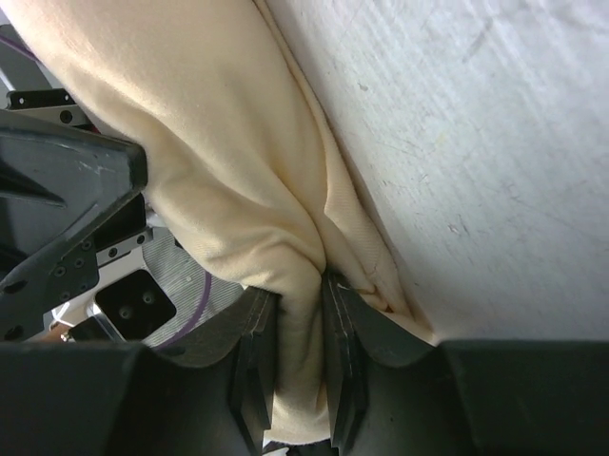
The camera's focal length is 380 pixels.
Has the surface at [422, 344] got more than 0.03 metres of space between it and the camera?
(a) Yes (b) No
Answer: (a) Yes
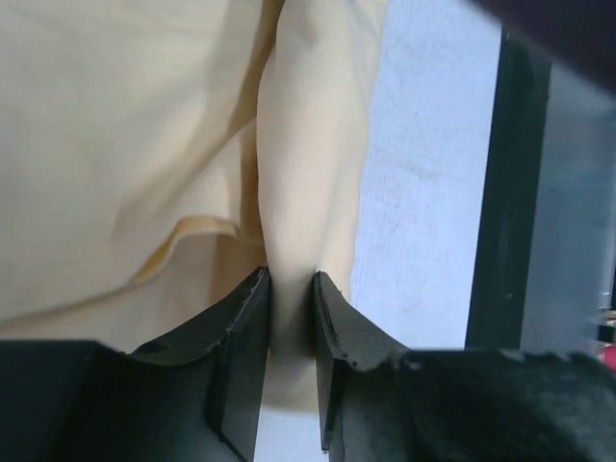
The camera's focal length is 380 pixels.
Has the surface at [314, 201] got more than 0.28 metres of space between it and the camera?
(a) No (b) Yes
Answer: (a) No
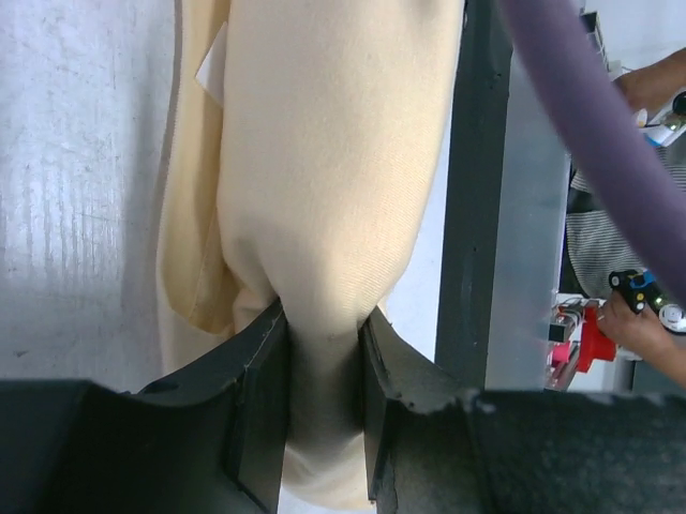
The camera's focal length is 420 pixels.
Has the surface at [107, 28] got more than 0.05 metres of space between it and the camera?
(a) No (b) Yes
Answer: (b) Yes
